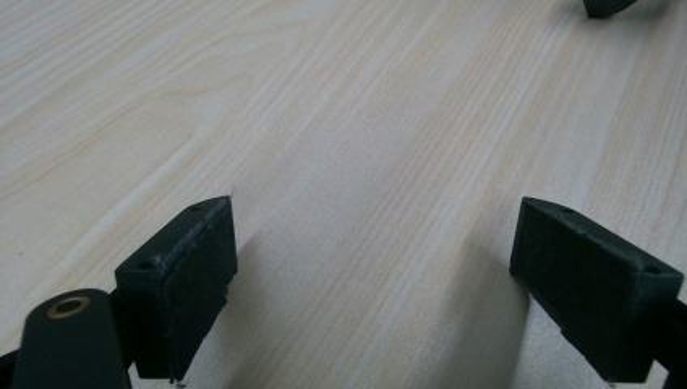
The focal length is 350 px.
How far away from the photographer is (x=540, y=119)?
5.10 inches

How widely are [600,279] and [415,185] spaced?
0.06 m

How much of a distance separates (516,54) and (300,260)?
0.401 ft

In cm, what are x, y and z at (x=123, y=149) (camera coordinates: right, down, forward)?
(-7.7, -1.6, 12.3)

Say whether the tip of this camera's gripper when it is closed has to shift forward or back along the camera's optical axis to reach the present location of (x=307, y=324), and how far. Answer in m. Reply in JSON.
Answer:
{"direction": "back", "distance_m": 0.018}

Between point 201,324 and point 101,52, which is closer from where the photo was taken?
point 201,324

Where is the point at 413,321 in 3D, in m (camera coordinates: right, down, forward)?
(0.019, 0.035, 0.096)

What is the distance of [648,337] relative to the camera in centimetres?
6.0

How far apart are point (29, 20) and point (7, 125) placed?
6.2 centimetres

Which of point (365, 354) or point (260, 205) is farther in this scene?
point (260, 205)

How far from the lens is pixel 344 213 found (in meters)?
0.11

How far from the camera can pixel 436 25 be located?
155 mm

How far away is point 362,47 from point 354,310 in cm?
10.6

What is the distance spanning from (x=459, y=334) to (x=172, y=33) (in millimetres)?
162

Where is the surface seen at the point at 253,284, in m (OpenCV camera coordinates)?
(-0.026, 0.026, 0.101)

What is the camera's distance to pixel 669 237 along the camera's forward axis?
0.11 m

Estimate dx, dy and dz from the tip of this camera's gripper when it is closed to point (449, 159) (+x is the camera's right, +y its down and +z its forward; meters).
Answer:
(0.027, -0.020, 0.007)

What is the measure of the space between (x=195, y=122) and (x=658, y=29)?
0.20 metres

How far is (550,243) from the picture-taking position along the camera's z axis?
0.256 feet

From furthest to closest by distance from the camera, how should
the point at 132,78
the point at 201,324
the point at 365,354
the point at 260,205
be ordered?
the point at 132,78 > the point at 260,205 > the point at 365,354 > the point at 201,324

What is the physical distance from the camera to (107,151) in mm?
123

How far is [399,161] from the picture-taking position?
12.1cm

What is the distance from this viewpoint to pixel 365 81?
0.14 meters

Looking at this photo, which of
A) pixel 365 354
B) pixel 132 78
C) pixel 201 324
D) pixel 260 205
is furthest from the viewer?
pixel 132 78

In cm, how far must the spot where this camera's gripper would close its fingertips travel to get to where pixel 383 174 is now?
1.6

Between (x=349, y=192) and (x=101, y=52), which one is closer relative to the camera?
(x=349, y=192)

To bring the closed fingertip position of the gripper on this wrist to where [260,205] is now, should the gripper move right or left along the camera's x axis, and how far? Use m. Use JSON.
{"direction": "left", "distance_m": 0.036}
